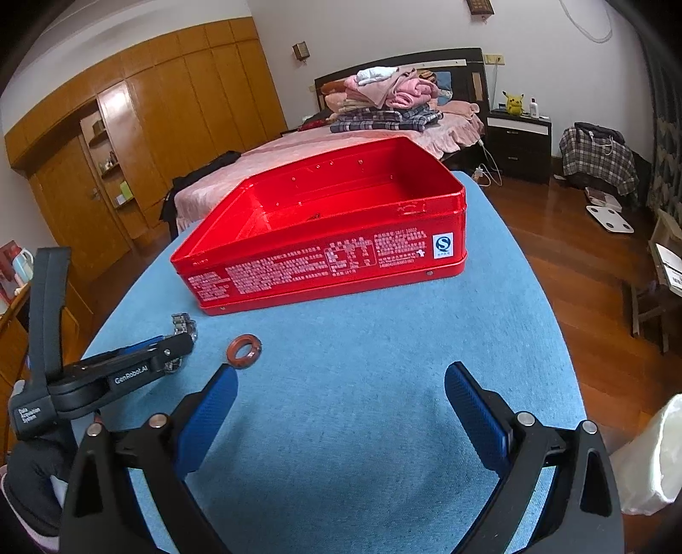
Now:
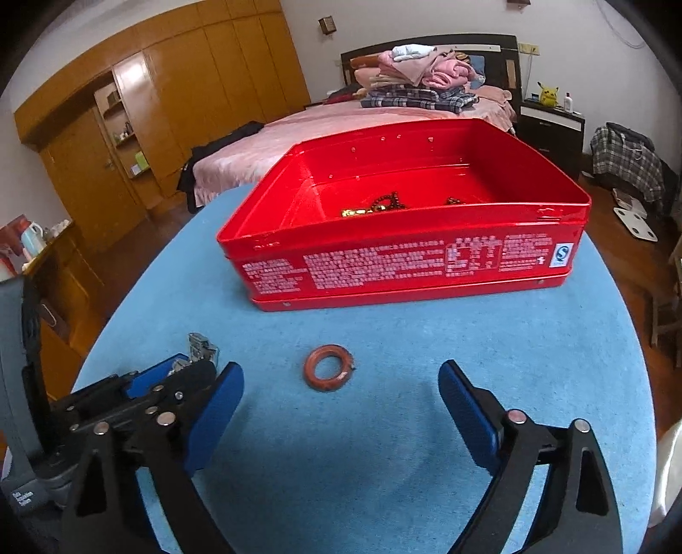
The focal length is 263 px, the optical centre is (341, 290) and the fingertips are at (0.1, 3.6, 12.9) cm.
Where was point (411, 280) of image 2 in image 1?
[305, 282]
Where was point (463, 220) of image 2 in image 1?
[330, 228]
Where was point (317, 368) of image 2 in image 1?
[236, 352]
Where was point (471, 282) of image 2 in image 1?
[356, 279]
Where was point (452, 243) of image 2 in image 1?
[327, 247]
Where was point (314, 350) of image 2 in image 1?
[235, 339]
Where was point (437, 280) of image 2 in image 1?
[327, 280]
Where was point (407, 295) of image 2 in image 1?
[305, 294]
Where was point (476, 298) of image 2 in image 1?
[368, 293]
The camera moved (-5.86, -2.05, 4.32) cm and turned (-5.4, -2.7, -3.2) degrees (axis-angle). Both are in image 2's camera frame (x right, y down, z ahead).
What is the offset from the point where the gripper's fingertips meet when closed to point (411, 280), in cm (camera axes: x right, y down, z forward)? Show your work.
Match in image 1: (305, 282)
Lens distortion: small
Corrected for the turn = (305, 282) rotated by (5.4, 2.7, 3.2) degrees = (319, 255)
Shift in x = 319 - 411 = -92 px
Pixels from centre = 319 - 341 = -22 px
Depth = (focal length * move right - pixels from centre * move ahead) / shift = (263 * (-5.86) - (-22) * 4.32) / (-92) = (-1541.18 - (-95.04)) / (-92) = -1446.14 / (-92) = 15.7 cm
Right of the camera = (x - centre x) * depth / focal length = (411 - 341) * 15.7 / 263 = 4.2 cm
Down from the camera = (y - centre y) * depth / focal length = (280 - 290) * 15.7 / 263 = -0.6 cm
From the fingertips = (right, down, depth) - fingertips = (4.2, -0.6, 15.7) - (0.1, 3.6, 12.9) = (4.1, -4.2, 2.8) cm
Between the fingers? no
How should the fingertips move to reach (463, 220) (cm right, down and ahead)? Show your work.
Match in image 1: (330, 228)
Lens distortion: too large to triangulate
Estimated depth ≈ 11.9 cm
Right of the camera ≈ 6.2 cm
Down from the camera ≈ -3.5 cm
From the fingertips = (right, down, depth) - fingertips = (6.2, -3.5, 11.9) - (0.1, 3.6, 12.9) = (6.1, -7.1, -1.0) cm
Between the fingers? no
